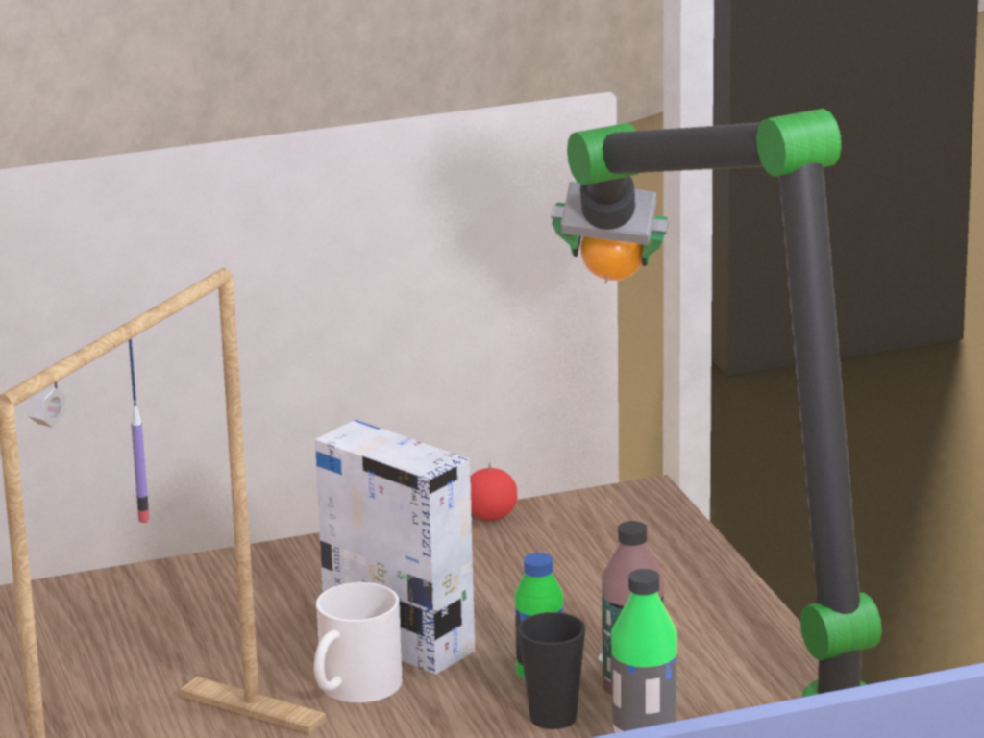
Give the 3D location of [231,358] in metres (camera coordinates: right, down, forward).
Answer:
(-0.252, -0.010, 2.894)

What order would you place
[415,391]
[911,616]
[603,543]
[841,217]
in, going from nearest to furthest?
1. [603,543]
2. [415,391]
3. [911,616]
4. [841,217]

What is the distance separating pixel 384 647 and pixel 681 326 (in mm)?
1680

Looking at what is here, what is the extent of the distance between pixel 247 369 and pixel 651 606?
0.83m

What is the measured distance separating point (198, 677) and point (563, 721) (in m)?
0.39

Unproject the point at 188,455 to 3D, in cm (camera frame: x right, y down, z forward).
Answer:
(-36.0, 10.3, 355.9)

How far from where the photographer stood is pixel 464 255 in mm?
3574

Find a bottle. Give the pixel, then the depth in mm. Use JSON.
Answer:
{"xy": [644, 658], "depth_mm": 2874}

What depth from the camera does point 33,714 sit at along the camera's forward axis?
2723 mm

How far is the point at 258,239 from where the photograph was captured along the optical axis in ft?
11.43

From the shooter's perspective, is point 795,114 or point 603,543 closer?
point 795,114

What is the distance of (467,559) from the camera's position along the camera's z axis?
3.11 metres

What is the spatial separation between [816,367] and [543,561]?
1.223 ft

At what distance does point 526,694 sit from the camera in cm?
307.6

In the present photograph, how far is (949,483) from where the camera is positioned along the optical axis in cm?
517.5

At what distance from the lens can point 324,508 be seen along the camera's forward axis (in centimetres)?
314.8

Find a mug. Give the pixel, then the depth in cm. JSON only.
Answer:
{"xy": [358, 642], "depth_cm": 304.0}

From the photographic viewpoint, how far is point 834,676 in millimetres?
2966

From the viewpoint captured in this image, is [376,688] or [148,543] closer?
[376,688]
